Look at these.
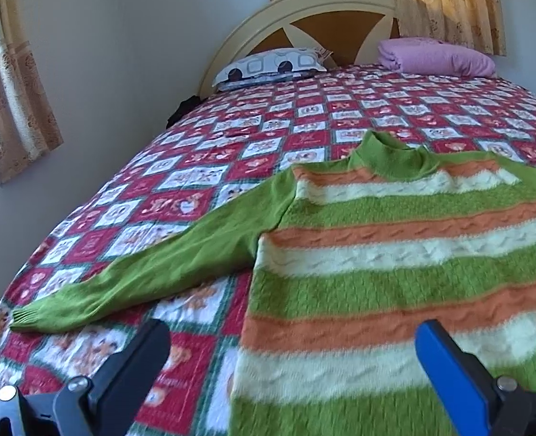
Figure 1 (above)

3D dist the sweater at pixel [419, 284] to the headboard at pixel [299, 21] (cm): 168
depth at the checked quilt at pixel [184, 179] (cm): 52
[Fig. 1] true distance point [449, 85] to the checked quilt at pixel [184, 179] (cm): 96
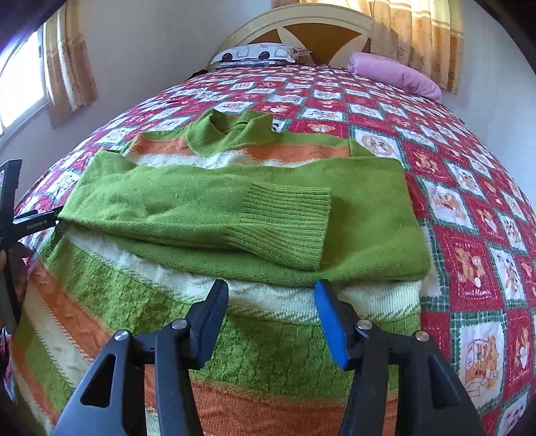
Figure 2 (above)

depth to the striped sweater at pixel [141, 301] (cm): 11
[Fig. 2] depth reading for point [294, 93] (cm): 43
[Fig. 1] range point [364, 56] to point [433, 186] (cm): 146
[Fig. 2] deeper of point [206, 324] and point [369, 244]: point [369, 244]
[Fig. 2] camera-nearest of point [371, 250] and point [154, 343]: point [154, 343]
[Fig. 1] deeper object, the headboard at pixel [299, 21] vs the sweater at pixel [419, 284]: headboard
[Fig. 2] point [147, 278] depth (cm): 13
